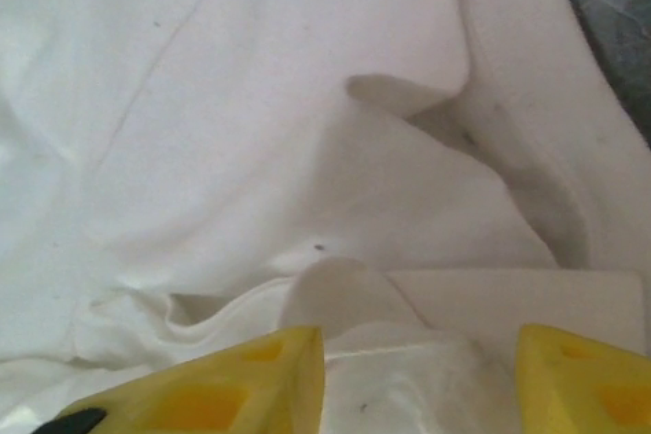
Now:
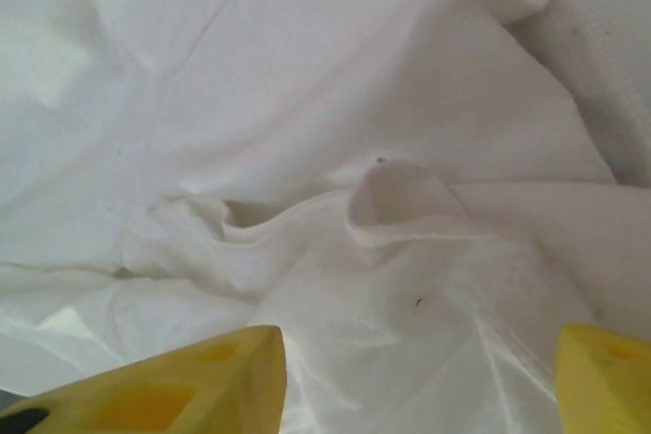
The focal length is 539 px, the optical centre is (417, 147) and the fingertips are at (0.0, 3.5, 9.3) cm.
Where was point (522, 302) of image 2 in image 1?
[461, 411]
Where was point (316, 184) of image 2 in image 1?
[257, 274]
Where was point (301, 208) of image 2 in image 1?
[245, 300]
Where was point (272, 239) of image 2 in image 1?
[220, 334]
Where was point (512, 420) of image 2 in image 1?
out of view
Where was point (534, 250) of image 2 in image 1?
[471, 353]
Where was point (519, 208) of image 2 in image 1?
[458, 301]
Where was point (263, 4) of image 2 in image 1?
[178, 90]
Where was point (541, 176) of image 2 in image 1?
[478, 261]
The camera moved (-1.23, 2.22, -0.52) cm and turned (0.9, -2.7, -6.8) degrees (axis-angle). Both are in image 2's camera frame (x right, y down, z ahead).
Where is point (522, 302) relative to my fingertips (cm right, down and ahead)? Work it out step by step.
Same point in image 1: (461, 411)
Lens distortion: small
Without the rotation = (461, 411) rotated by (-0.9, 2.7, 6.8) degrees = (455, 427)
Parallax in y = 427 - 302 = 125 px
Pixels from centre = 427 - 147 = 280 px
Depth = (focal length * move down - pixels from centre * move ahead) / parallax = (539 * 2.22 - 280 * (-0.52)) / 125 = (1196.58 - (-145.6)) / 125 = 1342.18 / 125 = 10.7 cm
Right of the camera = (x - centre x) * depth / focal length = (522 - 417) * 10.7 / 539 = 2.1 cm
Down from the camera = (y - centre y) * depth / focal length = (302 - 147) * 10.7 / 539 = 3.1 cm
From the fingertips = (right, down, depth) - fingertips = (2.1, 3.1, 10.7) - (0.0, 3.5, 9.3) = (2.1, -0.4, 1.4) cm
Between the fingers? maybe
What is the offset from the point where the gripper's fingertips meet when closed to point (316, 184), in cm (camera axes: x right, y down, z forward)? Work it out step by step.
Same point in image 1: (257, 274)
Lens distortion: small
Without the rotation = (257, 274) rotated by (-0.9, 2.7, 6.8) degrees = (270, 263)
Parallax in y = 263 - 184 = 79 px
Pixels from centre = 263 - 147 = 116 px
Depth = (focal length * move down - pixels from centre * move ahead) / parallax = (539 * 2.22 - 116 * (-0.52)) / 79 = (1196.58 - (-60.32)) / 79 = 1256.9 / 79 = 15.9 cm
Right of the camera = (x - centre x) * depth / focal length = (316 - 417) * 15.9 / 539 = -3.0 cm
Down from the camera = (y - centre y) * depth / focal length = (184 - 147) * 15.9 / 539 = 1.1 cm
From the fingertips = (right, down, depth) - fingertips = (-3.0, 1.1, 15.9) - (0.0, 3.5, 9.3) = (-3.0, -2.4, 6.6) cm
Between the fingers? no
